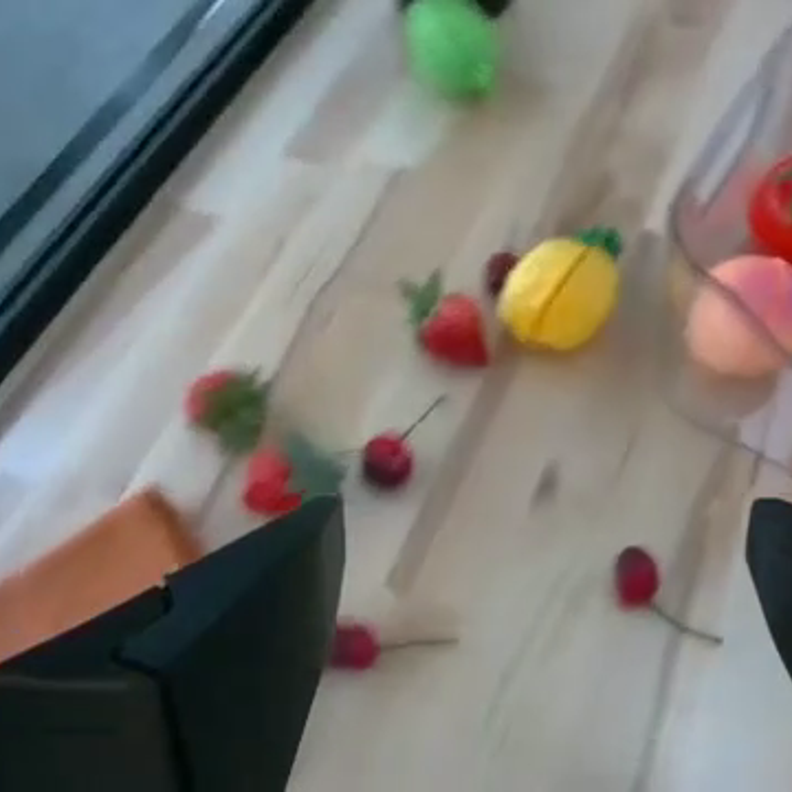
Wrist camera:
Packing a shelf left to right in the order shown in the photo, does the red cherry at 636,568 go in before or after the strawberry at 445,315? after
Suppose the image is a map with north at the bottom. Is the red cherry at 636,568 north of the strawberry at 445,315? yes
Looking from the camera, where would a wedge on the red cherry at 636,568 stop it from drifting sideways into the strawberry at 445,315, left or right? left
